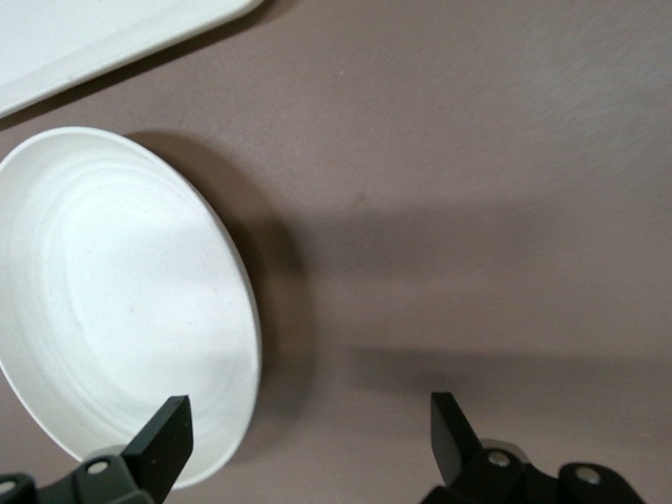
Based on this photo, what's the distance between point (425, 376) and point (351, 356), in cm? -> 3.6 cm
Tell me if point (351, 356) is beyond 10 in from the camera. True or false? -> False
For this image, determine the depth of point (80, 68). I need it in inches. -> 8.1 in
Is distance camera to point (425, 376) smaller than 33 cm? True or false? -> True
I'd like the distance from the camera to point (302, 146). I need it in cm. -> 18.1 cm
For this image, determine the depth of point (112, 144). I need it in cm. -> 19.2 cm
